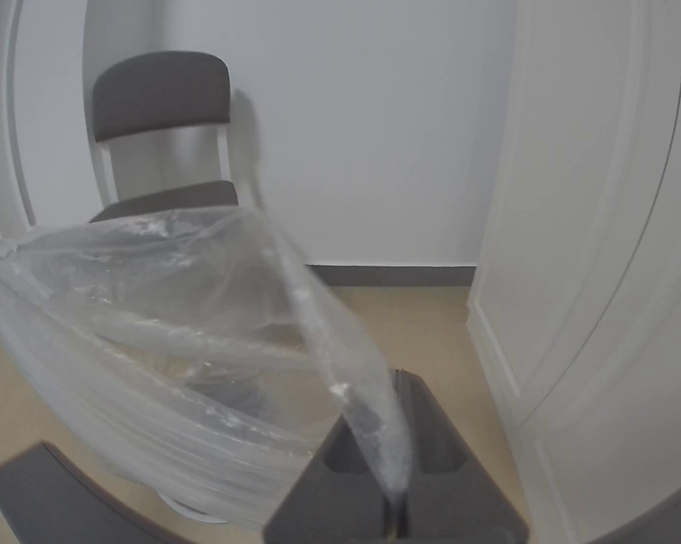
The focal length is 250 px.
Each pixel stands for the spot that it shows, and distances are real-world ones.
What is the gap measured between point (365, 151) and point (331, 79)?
0.749 ft

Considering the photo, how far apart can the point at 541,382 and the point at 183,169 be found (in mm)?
1132

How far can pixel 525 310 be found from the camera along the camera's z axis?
1.280ft

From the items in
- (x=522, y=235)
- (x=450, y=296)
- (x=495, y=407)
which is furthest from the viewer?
(x=450, y=296)

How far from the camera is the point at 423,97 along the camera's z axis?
1.920 feet

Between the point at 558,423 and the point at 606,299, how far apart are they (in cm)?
21.4

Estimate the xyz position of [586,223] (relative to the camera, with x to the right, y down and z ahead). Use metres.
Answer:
(0.314, -0.056, 0.228)

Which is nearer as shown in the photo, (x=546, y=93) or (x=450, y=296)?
(x=546, y=93)

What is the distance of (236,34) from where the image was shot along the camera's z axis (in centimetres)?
54.1

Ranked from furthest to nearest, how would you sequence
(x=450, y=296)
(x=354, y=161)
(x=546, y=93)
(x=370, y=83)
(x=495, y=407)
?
(x=450, y=296) > (x=354, y=161) > (x=370, y=83) > (x=495, y=407) > (x=546, y=93)

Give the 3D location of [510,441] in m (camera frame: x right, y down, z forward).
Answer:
(0.349, 0.388, 0.425)

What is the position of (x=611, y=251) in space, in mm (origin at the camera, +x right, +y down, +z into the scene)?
(308, -15, 190)

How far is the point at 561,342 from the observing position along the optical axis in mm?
284

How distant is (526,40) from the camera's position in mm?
277

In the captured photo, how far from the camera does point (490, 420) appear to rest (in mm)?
494

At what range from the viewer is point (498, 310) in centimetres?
50.6

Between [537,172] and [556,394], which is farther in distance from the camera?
[537,172]

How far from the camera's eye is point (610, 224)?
7.42 inches

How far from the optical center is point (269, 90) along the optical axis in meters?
0.630

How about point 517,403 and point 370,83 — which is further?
point 370,83

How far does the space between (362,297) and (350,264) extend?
0.126 meters

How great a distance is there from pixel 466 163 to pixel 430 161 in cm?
11.8

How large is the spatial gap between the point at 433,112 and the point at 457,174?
0.205m
